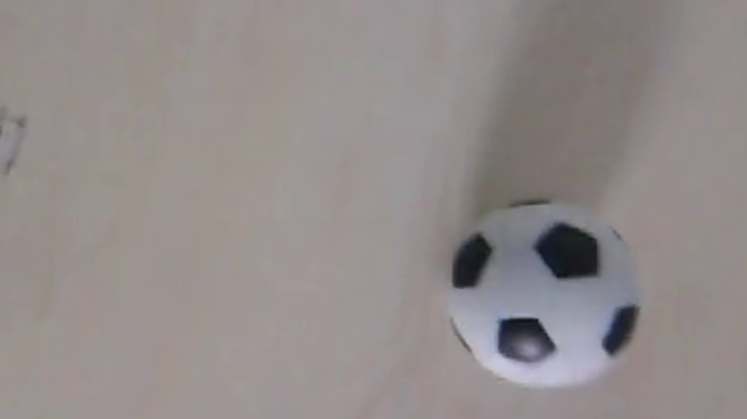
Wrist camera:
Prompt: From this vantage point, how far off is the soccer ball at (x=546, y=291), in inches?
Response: ~6.2 inches

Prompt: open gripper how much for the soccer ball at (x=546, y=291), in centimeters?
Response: ~3.3 centimeters

